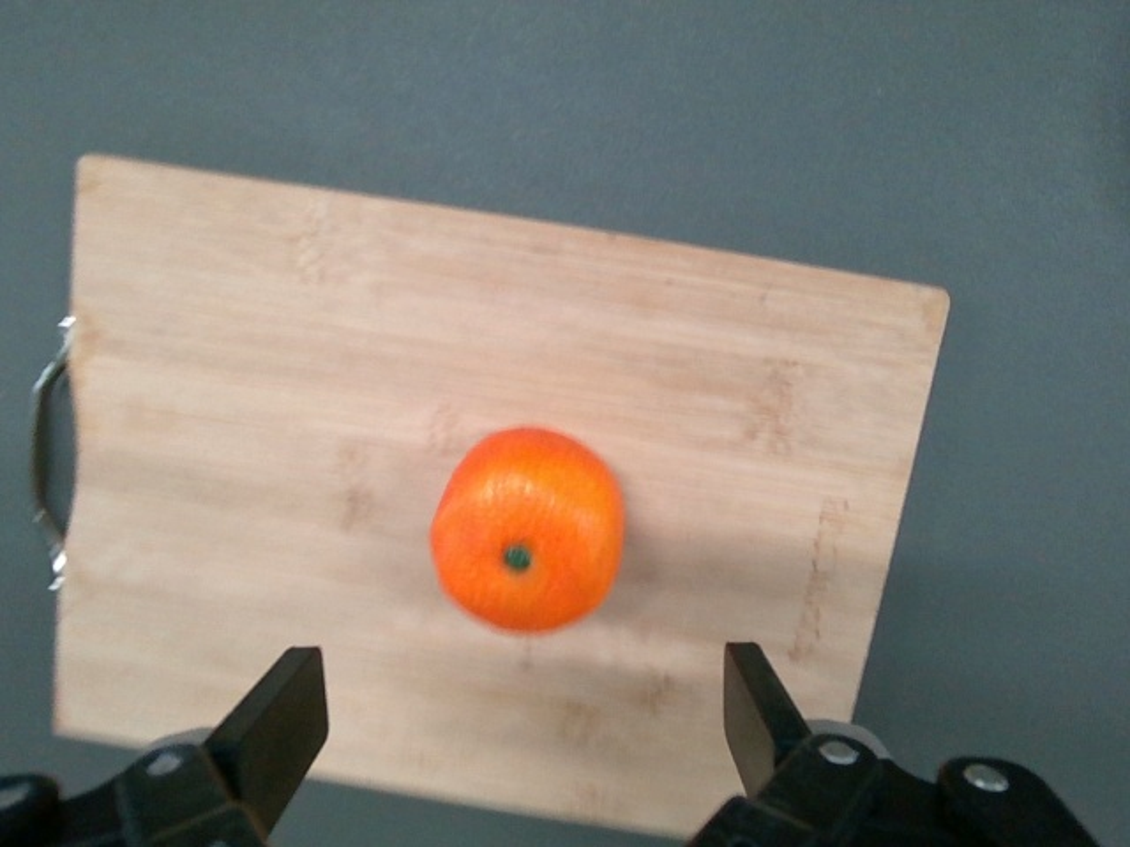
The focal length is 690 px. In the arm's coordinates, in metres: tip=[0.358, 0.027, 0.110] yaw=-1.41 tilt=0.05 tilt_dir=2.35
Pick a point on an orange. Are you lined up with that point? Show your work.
Orange: pixel (527, 524)
Spot straight below the gripper: (544, 606)
Error right in the image ≈ -0.005 m
Error up in the image ≈ 0.027 m
Image right, in the arm's axes = (cos(yaw), sin(yaw)) = (cos(-1.41), sin(-1.41)) = (0.160, -0.987)
Image up, in the arm's axes = (-sin(yaw), cos(yaw)) = (0.987, 0.160)
Move = error right × image right + error up × image up = -0.005 × (0.160, -0.987) + 0.027 × (0.987, 0.160) = (0.026, 0.009) m
Target = tip + move = (0.358, 0.027) + (0.026, 0.009) = (0.384, 0.036) m
Distance to move = √(0.026² + 0.009²) = 0.028 m
Lined up (within 0.02 m)? 0.028 ≥ 0.02, so no
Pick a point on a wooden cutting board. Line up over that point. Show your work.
Wooden cutting board: pixel (295, 353)
Spot straight below the gripper: (544, 606)
Error right in the image ≈ -0.098 m
Error up in the image ≈ 0.082 m
Image right, in the arm's axes = (cos(yaw), sin(yaw)) = (cos(-1.41), sin(-1.41)) = (0.160, -0.987)
Image up, in the arm's axes = (-sin(yaw), cos(yaw)) = (0.987, 0.160)
Move = error right × image right + error up × image up = -0.098 × (0.160, -0.987) + 0.082 × (0.987, 0.160) = (0.065, 0.110) m
Target = tip + move = (0.358, 0.027) + (0.065, 0.110) = (0.423, 0.137) m
Distance to move = √(0.065² + 0.110²) = 0.128 m
Already lined up (within 0.02 m)? 0.128 ≥ 0.02, so no
